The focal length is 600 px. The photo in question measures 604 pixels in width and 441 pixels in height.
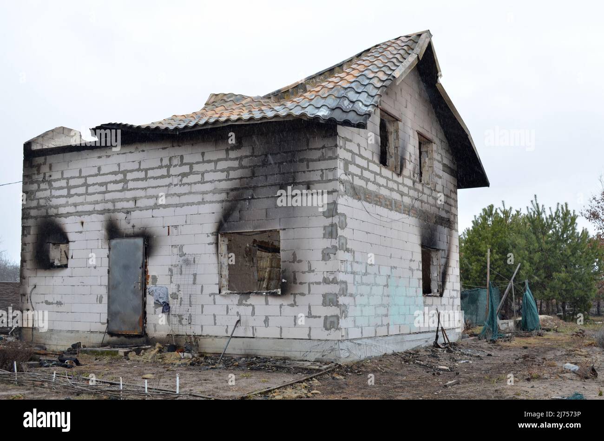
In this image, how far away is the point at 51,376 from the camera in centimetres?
844

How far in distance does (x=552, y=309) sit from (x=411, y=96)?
22382mm

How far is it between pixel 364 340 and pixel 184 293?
3.50 m

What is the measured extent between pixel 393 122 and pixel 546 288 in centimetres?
1764

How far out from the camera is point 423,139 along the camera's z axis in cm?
1453

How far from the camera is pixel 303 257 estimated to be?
33.6 ft

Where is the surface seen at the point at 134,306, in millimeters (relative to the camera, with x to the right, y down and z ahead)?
(-3320, 1694, 11773)

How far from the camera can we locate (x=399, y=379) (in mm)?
9570

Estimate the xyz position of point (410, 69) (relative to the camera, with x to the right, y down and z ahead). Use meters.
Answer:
(2.32, -3.21, 12.68)

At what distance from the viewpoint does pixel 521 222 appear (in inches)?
1208

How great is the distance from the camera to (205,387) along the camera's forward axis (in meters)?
8.12

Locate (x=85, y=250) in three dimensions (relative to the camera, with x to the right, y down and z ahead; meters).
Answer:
(-4.56, 0.64, 12.55)

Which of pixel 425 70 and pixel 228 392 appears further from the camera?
pixel 425 70

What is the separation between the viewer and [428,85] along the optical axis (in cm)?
1438

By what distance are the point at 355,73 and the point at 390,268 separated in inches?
153

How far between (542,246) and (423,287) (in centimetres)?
1449

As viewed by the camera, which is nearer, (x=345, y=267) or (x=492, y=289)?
(x=345, y=267)

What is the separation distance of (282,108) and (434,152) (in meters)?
5.84

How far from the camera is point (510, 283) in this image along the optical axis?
63.4ft

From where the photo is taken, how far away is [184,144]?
1155cm

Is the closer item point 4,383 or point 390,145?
point 4,383

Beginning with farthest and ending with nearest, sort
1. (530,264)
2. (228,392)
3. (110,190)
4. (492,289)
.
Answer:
(530,264), (492,289), (110,190), (228,392)

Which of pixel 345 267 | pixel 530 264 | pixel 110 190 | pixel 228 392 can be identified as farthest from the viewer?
pixel 530 264
